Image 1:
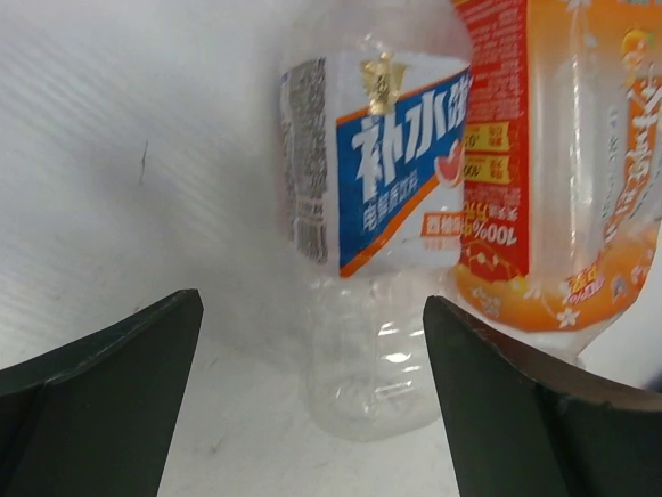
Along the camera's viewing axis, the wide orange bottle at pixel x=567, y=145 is 158 millimetres out.
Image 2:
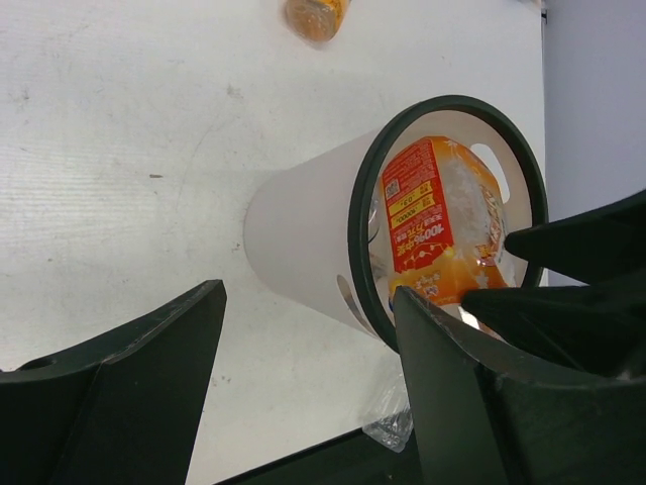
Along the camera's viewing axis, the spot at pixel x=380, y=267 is 277 millimetres out.
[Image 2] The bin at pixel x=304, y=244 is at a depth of 320 millimetres.
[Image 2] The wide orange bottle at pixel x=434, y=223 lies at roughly 254 millimetres from the camera.
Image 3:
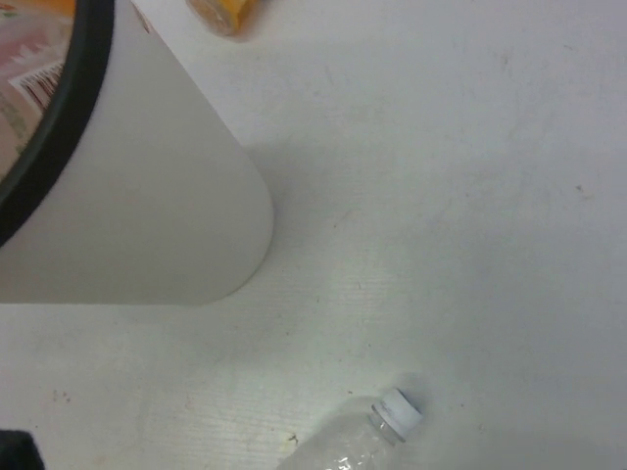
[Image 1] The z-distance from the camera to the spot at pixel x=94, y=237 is 173 millimetres.
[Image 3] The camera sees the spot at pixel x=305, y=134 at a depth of 312 millimetres.
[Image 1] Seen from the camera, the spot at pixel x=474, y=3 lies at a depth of 164 millimetres.
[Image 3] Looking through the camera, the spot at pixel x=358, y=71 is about 299 millimetres away.
